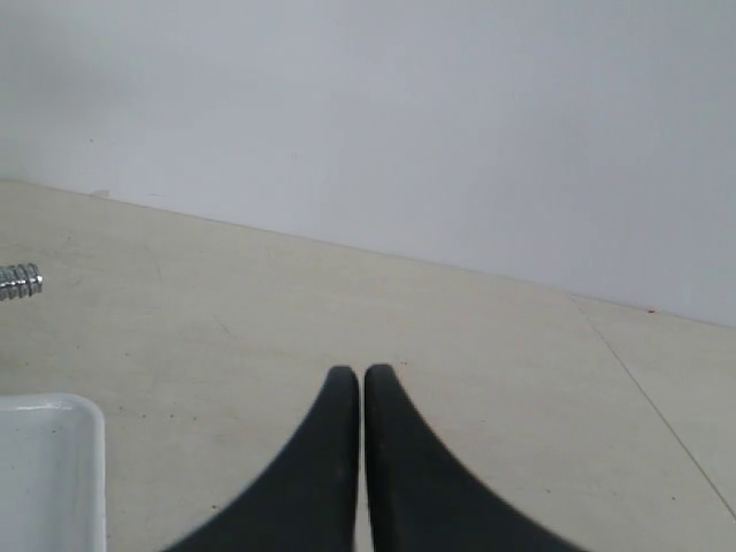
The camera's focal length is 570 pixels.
If the photo were rotated a quarter turn clockwise, would the bar end up nearer the bottom or top?

top

Would a gripper starting at the left edge of the image have more or less risk of hitting the bar than one at the right edge?

more

